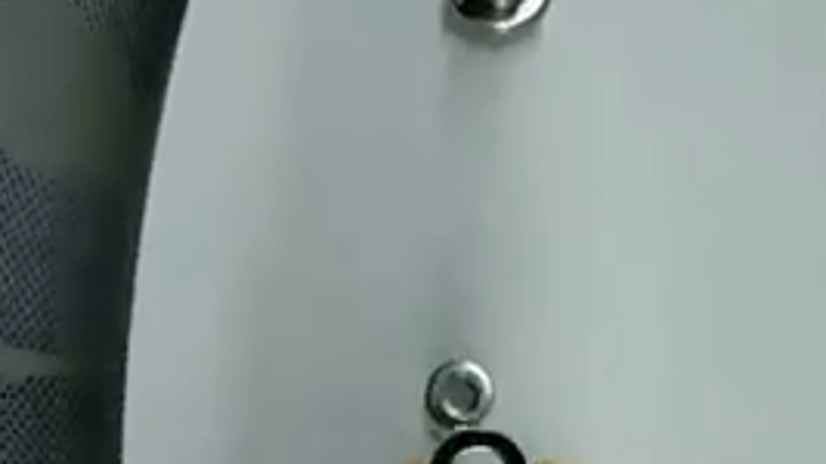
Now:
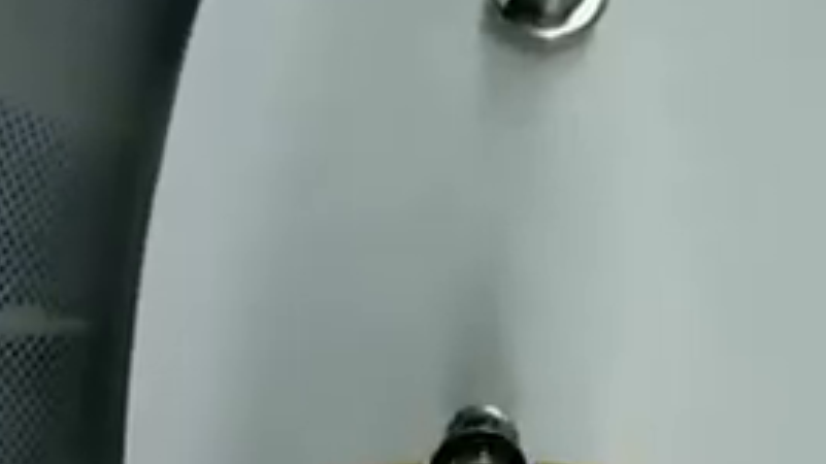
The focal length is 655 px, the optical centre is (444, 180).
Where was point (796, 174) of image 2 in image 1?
[743, 145]
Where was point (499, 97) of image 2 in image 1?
[459, 92]
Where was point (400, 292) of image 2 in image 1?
[377, 273]
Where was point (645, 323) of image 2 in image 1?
[609, 289]
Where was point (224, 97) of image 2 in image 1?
[204, 105]
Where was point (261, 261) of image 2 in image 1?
[245, 253]
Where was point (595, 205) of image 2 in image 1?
[554, 183]
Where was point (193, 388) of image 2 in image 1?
[184, 378]
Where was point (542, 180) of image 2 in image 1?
[504, 164]
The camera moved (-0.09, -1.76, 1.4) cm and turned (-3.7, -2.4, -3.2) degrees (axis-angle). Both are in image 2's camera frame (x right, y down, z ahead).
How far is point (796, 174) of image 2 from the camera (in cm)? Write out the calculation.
Match in image 1: (743, 145)
Lens distortion: too large to triangulate
Estimated depth ≈ 19.0 cm
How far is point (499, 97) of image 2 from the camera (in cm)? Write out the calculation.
Match in image 1: (459, 92)
Lens distortion: small
With the camera's turn undone = (459, 92) rotated by (3.7, 2.4, 3.2) degrees = (493, 50)
Shift in y = 50 - 97 = -47 px
Pixels from centre = 50 - 180 = -130 px
Depth = (focal length · move down - pixels from centre · move ahead) / shift = (655 · (-1.76) - (-130) · 1.4) / (-47) = (-1152.8 - (-182)) / (-47) = -970.8 / (-47) = 20.7 cm
